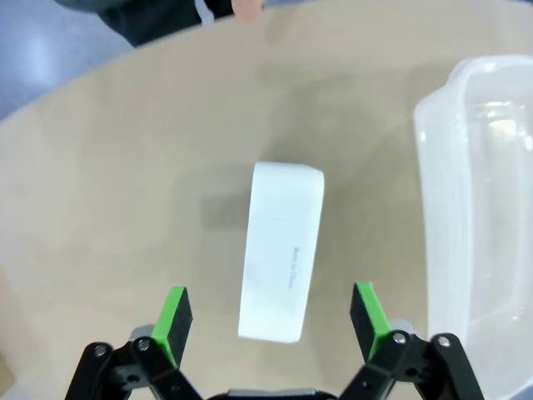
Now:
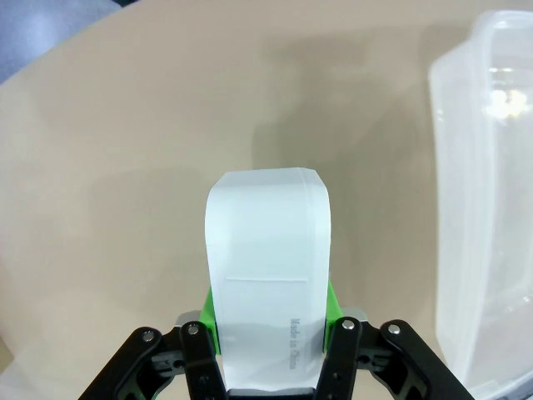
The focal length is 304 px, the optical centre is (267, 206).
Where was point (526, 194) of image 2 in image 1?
[510, 217]
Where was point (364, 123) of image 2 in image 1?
[355, 160]
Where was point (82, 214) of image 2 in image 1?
[91, 243]
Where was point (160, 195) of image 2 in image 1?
[168, 227]
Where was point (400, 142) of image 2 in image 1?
[389, 176]
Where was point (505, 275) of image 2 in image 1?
[494, 294]
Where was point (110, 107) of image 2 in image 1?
[121, 143]
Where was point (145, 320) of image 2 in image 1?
hidden
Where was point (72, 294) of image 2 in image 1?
[78, 319]
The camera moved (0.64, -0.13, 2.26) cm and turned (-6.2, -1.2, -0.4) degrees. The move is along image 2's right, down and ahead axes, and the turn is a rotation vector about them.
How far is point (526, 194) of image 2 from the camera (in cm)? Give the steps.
Same point in image 1: (510, 217)
Lens distortion: too large to triangulate
Depth ≈ 24.0 cm
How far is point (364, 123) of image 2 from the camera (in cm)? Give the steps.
Same point in image 1: (355, 160)
Lens distortion: too large to triangulate
Depth ≈ 22.9 cm
